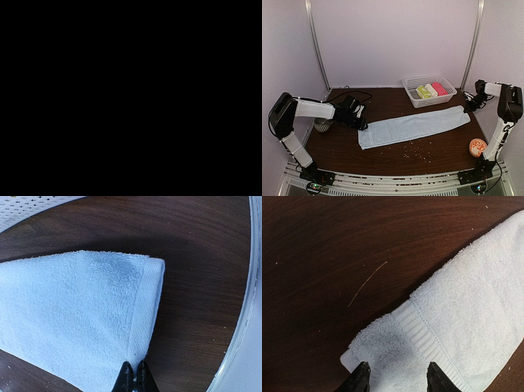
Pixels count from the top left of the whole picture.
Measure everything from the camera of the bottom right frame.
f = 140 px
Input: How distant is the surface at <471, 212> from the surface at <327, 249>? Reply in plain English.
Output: About 0.195 metres.
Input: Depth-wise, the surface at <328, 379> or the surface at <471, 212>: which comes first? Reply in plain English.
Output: The surface at <328, 379> is closer to the camera.
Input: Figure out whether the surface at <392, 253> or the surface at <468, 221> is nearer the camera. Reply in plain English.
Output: The surface at <392, 253> is closer.
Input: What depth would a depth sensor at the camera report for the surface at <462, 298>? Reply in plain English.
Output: Estimated at 0.131 metres.
